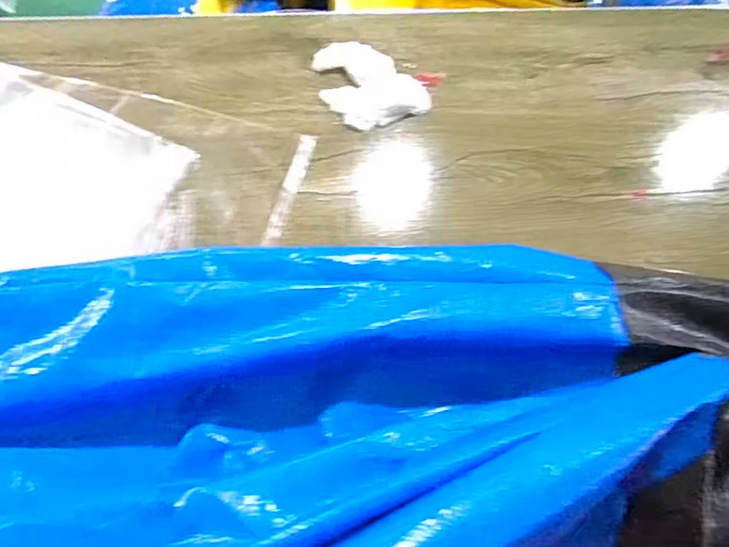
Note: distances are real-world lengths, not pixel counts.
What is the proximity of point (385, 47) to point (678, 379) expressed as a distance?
440mm

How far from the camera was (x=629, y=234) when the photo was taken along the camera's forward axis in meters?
0.51

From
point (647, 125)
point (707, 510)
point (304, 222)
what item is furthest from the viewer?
point (647, 125)

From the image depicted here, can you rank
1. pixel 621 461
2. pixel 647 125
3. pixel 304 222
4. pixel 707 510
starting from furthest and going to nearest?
pixel 647 125 > pixel 304 222 > pixel 707 510 > pixel 621 461

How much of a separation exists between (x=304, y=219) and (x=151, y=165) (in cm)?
16.4

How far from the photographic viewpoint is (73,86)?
565mm

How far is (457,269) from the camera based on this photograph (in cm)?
42.9

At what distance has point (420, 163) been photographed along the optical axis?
0.54 m

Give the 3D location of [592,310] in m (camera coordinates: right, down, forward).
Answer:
(0.176, 0.029, 0.410)

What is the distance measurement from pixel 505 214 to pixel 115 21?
492mm

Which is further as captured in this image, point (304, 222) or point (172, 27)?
point (172, 27)

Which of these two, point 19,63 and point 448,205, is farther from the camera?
point 19,63

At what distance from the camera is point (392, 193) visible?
524mm

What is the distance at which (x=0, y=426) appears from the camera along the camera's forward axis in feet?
1.25

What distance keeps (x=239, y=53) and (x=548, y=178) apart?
0.36 m

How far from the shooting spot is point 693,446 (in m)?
0.33

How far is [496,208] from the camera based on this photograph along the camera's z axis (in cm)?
51.2

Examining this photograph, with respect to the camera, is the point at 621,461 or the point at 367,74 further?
the point at 367,74

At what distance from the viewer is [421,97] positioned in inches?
22.06

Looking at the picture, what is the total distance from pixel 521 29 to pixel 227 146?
34.5 centimetres

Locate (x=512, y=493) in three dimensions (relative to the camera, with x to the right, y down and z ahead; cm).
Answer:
(7.1, 10.5, 25.5)

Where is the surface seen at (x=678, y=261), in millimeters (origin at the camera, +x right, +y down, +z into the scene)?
(292, -11, 494)

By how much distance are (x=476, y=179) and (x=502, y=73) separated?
13.6cm
